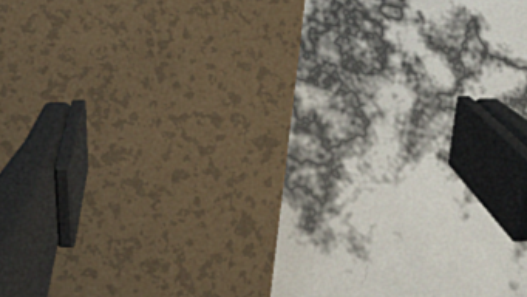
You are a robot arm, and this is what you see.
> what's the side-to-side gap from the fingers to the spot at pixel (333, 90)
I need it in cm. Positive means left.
-4.3
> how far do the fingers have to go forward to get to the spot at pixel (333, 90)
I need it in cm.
12.7
